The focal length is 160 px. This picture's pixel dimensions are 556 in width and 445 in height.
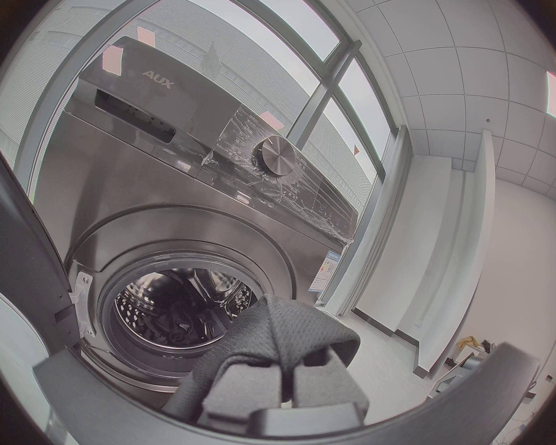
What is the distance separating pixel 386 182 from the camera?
1805 millimetres

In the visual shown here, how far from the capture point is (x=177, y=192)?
0.169 meters

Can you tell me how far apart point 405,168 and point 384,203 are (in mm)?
950

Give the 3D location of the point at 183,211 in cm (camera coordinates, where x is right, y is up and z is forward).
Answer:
(-11.9, 1.4, 18.3)

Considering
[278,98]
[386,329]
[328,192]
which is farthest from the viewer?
[386,329]

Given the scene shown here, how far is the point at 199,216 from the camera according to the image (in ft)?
0.643

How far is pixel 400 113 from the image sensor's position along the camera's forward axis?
1.614 m

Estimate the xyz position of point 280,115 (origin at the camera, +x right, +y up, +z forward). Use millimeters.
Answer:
(15, 785, 1030)

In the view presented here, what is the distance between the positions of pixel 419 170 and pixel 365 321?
256.3 centimetres

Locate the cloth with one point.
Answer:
(277, 334)

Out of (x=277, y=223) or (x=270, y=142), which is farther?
(x=277, y=223)

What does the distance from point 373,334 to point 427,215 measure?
1832mm

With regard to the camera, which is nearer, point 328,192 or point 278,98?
point 328,192

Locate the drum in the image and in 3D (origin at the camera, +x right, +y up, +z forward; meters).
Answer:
[173,306], at (-0.302, -0.239, 0.373)

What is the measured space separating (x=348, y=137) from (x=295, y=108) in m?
0.663

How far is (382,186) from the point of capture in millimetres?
1848

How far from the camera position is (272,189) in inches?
8.93

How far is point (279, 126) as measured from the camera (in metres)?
1.049

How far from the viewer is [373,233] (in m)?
1.705
